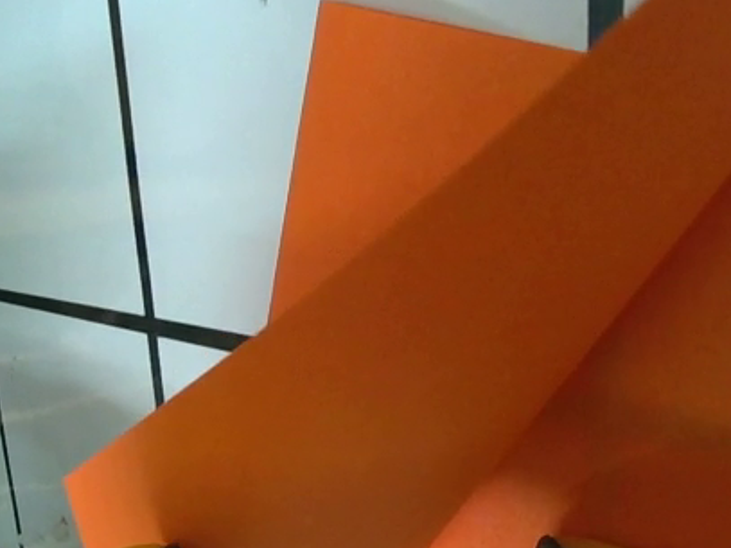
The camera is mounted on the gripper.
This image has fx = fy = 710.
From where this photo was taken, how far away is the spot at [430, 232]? The spot at [430, 232] sits about 7.3 cm away.
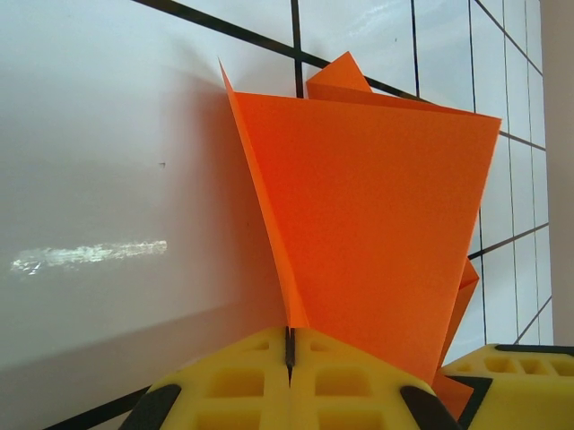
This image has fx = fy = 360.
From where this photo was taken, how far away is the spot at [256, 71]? The spot at [256, 71] sits about 11.5 cm away.
